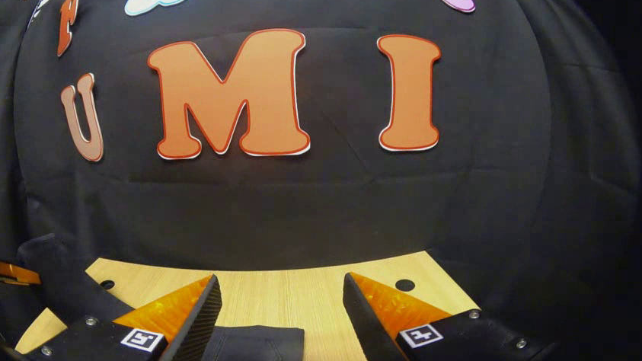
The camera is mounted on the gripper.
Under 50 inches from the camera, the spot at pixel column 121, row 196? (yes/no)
yes
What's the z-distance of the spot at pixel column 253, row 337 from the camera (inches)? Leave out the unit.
14.8
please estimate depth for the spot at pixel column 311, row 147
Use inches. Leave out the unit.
19.8
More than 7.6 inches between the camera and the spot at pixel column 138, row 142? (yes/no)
yes
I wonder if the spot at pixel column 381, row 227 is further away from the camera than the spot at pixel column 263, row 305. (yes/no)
yes
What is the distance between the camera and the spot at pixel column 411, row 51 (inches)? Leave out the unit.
17.9
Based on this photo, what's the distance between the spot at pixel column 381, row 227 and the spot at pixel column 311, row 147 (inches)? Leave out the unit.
12.2
